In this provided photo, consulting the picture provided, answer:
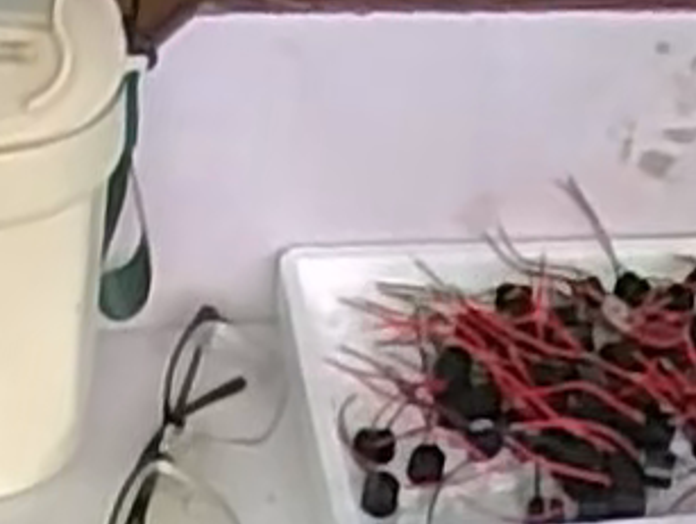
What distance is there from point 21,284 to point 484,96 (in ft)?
0.637

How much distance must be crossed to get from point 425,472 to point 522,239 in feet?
0.419

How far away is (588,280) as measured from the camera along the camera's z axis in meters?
0.601

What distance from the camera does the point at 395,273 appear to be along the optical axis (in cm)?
59.7

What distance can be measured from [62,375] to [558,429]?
0.521 ft

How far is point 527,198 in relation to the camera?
0.612m

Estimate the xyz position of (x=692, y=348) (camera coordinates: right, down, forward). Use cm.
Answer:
(12.1, 3.0, 56.1)

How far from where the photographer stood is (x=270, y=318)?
24.42 inches

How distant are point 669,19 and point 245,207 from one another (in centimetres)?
17.2

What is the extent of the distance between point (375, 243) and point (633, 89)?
114 millimetres

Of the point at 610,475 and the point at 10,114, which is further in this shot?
the point at 610,475

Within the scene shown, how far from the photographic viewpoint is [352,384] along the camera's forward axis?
0.556 meters

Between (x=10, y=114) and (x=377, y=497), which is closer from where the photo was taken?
(x=10, y=114)

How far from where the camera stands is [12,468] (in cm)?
53.4

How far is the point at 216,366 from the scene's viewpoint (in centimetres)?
58.3

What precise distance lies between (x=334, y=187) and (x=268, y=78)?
2.09 inches

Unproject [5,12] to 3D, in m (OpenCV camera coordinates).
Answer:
(-0.098, -0.072, 0.463)

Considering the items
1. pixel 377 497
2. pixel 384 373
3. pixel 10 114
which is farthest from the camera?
pixel 384 373

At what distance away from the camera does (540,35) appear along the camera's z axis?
1.873ft

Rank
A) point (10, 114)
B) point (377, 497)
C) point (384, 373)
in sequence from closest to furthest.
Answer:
point (10, 114) < point (377, 497) < point (384, 373)

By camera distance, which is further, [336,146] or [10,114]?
[336,146]

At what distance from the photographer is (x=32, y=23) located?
463 millimetres

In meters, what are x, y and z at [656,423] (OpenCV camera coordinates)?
(0.103, 0.054, 0.534)
